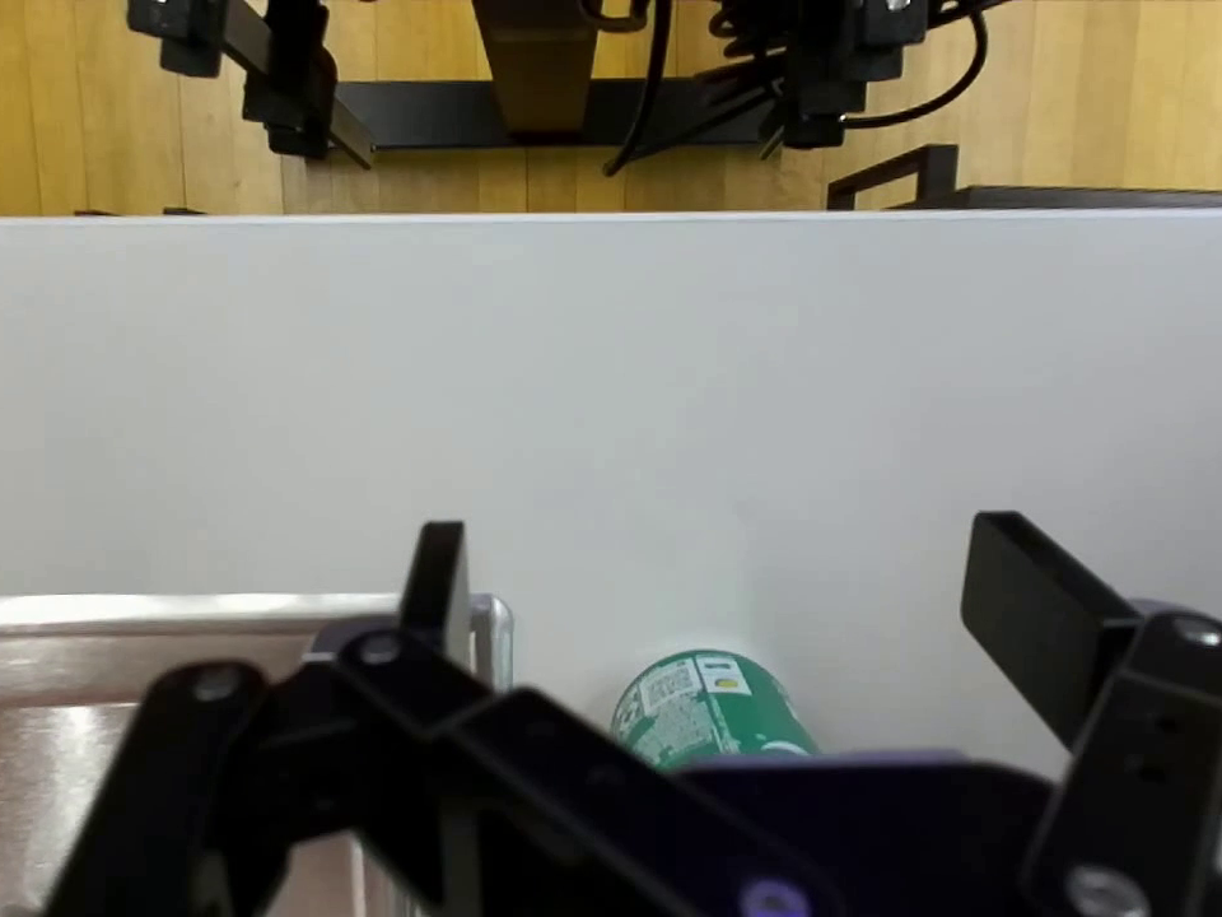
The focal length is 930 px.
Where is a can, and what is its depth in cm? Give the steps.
Location: (705, 704)
Opposite edges: (612, 716), (787, 698)
Apparent size = sqrt((787 - 612)**2 + (716 - 698)**2) = 176 px
True size ~ 5.0 cm
Distance = focal length * true size / apparent size = 930 * 5.0 / 176 = 26.4 cm
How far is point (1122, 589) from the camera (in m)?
0.278
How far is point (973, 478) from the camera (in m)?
0.272
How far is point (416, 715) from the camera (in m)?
0.101
